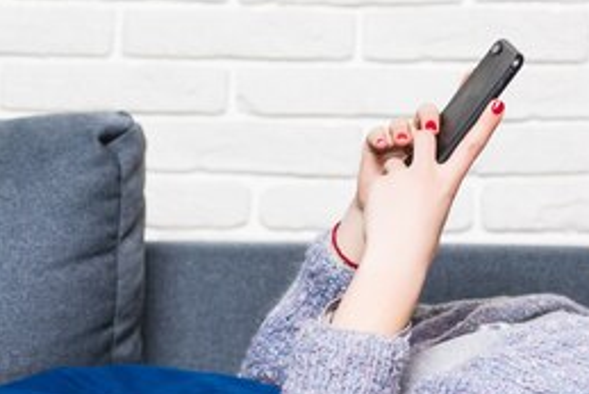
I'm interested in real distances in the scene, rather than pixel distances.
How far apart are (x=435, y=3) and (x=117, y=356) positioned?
0.67 meters

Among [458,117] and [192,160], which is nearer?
[458,117]

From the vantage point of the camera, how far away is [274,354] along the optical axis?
174cm

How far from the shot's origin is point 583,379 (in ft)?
4.57

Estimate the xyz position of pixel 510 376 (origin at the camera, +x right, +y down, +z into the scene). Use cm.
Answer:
(20, 16, 140)

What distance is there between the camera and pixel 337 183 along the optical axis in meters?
2.14

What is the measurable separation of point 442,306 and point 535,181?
43cm

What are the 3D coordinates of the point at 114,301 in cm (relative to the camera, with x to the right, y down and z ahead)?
(-21, 12, 183)

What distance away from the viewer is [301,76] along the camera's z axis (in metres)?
2.15

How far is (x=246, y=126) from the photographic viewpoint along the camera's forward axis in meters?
2.15

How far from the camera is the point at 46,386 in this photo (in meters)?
1.65

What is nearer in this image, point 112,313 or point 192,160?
point 112,313

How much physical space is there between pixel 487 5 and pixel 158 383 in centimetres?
76

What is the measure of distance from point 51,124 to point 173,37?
36 cm

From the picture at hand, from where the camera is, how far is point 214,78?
2.16m

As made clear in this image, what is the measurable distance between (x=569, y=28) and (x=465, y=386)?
2.75 ft

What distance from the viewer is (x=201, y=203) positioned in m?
2.15

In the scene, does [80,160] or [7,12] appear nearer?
[80,160]

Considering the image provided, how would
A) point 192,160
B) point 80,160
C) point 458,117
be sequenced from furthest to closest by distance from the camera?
point 192,160 > point 80,160 > point 458,117

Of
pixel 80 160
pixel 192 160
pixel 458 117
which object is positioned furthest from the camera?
pixel 192 160

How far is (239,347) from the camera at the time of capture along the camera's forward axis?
188cm

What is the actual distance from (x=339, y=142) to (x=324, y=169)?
1.7 inches

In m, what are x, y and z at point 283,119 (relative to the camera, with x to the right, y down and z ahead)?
(-0.02, -0.11, 2.15)
